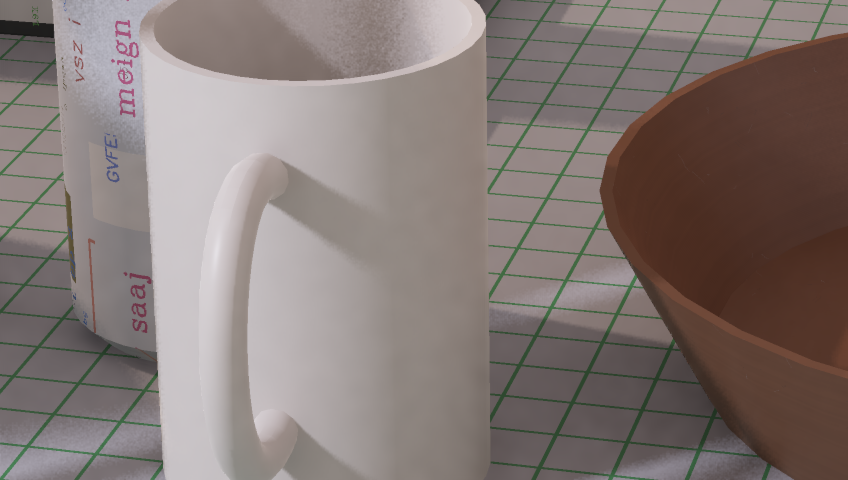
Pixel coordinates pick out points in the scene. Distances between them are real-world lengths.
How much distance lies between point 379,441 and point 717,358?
0.08 meters

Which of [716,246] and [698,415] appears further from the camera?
[716,246]

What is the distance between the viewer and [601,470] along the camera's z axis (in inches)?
29.30

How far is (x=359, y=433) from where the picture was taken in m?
0.71

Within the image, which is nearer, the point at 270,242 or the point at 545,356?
the point at 270,242

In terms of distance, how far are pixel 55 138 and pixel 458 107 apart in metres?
0.26

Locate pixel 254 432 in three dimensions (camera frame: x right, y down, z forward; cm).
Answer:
(-3.4, 3.9, 67.6)

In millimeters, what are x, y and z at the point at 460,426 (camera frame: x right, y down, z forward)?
(8, 41, 725)

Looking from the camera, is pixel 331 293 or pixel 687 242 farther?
pixel 687 242

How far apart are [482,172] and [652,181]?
10.1cm

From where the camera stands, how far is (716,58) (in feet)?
3.21

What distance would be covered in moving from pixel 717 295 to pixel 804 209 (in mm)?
50

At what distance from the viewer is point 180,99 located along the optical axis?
27.14 inches

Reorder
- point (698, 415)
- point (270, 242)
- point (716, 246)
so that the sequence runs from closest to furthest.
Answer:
point (270, 242), point (698, 415), point (716, 246)

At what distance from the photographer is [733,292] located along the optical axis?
82.0cm

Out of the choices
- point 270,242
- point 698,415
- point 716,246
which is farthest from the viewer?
point 716,246

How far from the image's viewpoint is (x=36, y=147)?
925 millimetres

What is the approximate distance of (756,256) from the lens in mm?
833

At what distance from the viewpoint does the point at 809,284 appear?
2.701ft

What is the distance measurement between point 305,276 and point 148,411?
0.10 metres

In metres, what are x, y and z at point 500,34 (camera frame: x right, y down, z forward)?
(0.023, -0.062, 1.001)

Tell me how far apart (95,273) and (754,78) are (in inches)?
7.05

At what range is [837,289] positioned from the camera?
32.30 inches
